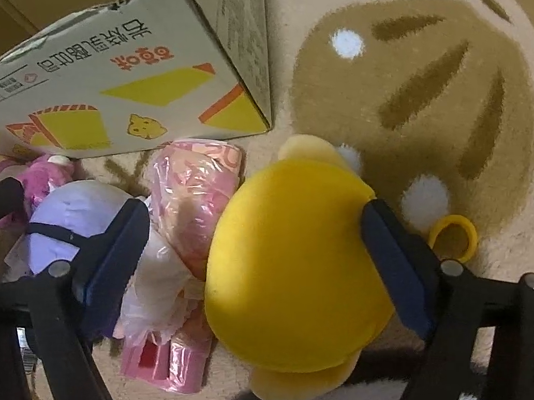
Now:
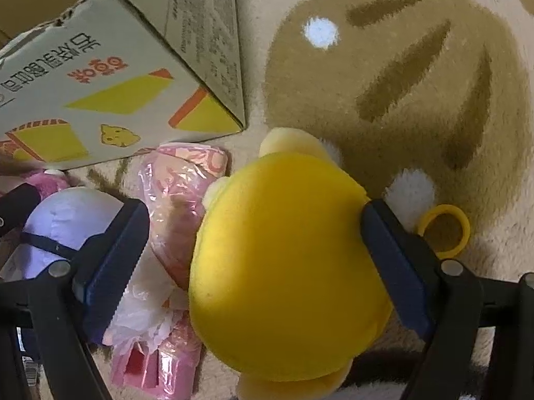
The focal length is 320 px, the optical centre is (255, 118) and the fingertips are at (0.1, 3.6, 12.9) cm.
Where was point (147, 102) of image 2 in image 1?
[183, 95]
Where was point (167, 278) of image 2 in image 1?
[183, 268]
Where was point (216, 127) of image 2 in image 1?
[244, 126]
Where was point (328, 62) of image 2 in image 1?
[354, 72]
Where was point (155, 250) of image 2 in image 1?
[171, 241]
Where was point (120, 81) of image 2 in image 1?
[162, 72]
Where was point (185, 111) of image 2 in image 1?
[218, 108]
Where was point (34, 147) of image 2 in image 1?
[56, 132]
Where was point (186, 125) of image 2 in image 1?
[216, 121]
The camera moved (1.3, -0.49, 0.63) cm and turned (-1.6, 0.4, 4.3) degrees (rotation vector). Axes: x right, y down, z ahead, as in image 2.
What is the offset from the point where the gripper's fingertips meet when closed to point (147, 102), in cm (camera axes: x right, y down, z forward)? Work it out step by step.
Same point in image 1: (183, 95)
Lens distortion: too large to triangulate
Depth by eye ≈ 13.3 cm
Right of the camera ≈ -4.7 cm
Down from the camera ≈ -0.7 cm
From the fingertips = (right, down, depth) − fingertips = (-4.7, -0.7, 13.3) − (0.1, 3.6, 12.9) = (-4.8, -4.3, 0.4) cm
Would the fingertips close on that exact spot? no
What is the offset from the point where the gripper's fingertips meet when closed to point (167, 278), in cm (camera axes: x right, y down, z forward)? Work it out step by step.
Same point in image 1: (183, 268)
Lens distortion: too large to triangulate
Depth by eye ≈ 12.5 cm
Right of the camera ≈ -3.9 cm
Down from the camera ≈ 7.1 cm
From the fingertips = (right, down, depth) − fingertips = (-3.9, 7.1, 12.5) − (0.1, 3.6, 12.9) = (-4.0, 3.5, -0.4) cm
Would the fingertips close on that exact spot? no
